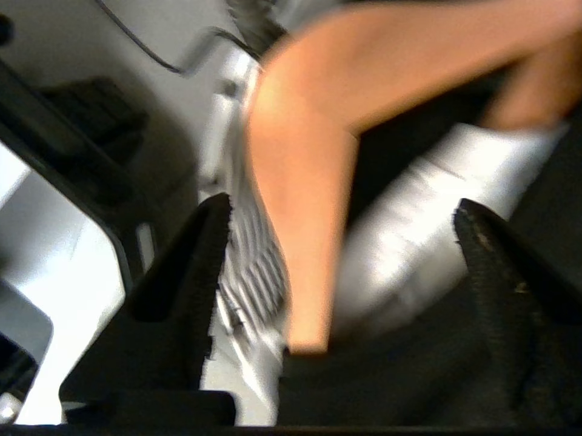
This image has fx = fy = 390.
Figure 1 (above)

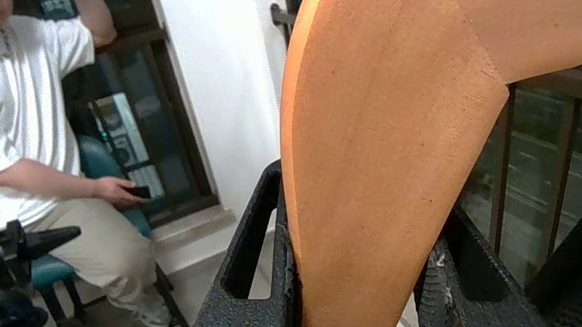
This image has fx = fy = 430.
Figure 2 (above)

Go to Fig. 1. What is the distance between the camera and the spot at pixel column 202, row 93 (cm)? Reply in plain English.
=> The image puts the spot at pixel column 202, row 93 at a depth of 46.0 centimetres.
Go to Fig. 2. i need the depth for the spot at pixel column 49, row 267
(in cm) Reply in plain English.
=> From the lens, the spot at pixel column 49, row 267 is about 125.0 centimetres away.
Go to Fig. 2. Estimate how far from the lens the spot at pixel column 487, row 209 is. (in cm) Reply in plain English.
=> The scene depth at the spot at pixel column 487, row 209 is 93.0 centimetres.
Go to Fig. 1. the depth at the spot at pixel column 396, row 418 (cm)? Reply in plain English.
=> The spot at pixel column 396, row 418 appears at a camera distance of 16.5 centimetres.
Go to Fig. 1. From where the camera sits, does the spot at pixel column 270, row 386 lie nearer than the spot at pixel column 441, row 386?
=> no
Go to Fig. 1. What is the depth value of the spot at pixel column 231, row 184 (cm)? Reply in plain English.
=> The distance from the camera to the spot at pixel column 231, row 184 is 16.8 centimetres.
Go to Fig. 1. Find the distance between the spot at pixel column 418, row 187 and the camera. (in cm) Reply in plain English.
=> The spot at pixel column 418, row 187 sits 15.5 centimetres from the camera.
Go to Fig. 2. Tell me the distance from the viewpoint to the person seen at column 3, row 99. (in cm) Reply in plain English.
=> The scene depth at the person seen at column 3, row 99 is 117.3 centimetres.
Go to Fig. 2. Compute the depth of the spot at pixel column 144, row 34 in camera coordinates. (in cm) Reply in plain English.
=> Seen from the camera, the spot at pixel column 144, row 34 lies at a depth of 152.6 centimetres.
